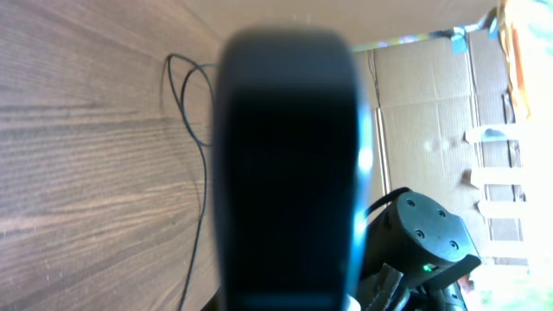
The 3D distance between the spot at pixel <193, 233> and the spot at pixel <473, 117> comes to 94.7 centimeters.
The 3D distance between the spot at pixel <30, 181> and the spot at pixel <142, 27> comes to 30.4 centimeters.
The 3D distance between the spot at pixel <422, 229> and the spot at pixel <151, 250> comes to 37.2 centimeters.
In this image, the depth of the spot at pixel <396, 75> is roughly 98.1 centimeters.
